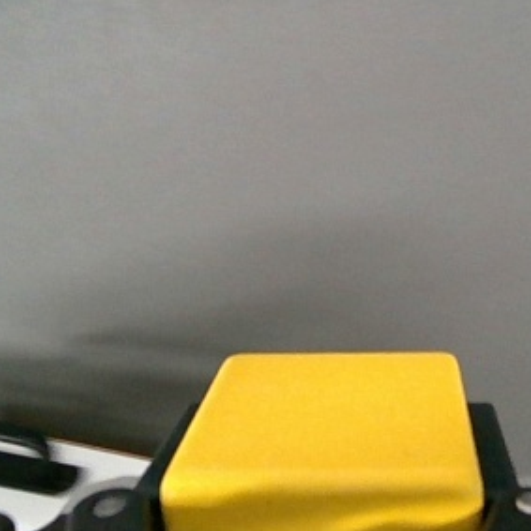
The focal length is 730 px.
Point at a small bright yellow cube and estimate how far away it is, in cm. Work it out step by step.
Location: (323, 496)
Edge pixels: (162, 497), (483, 497)
Apparent size = 483 - 162 = 321 px
True size ≈ 5.0 cm
Distance = focal length × true size / apparent size = 730 × 5.0 / 321 = 11.4 cm
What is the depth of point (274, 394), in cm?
13.8
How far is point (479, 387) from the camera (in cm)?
58.3
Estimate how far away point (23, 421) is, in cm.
66.1
